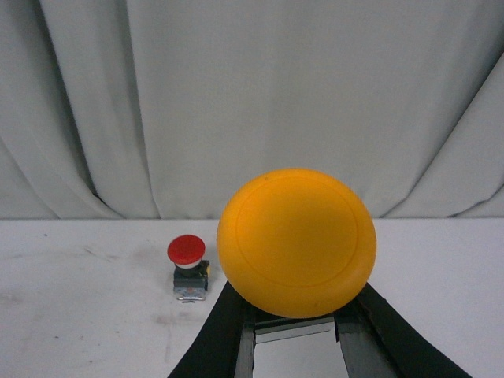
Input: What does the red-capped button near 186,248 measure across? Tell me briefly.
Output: 0.037 metres
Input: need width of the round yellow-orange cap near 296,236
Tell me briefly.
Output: It's about 0.037 metres across.
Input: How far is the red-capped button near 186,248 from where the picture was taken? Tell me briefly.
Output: Estimated at 0.315 metres.
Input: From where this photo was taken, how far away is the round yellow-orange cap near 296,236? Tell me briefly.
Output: The round yellow-orange cap near 296,236 sits about 0.071 metres away.
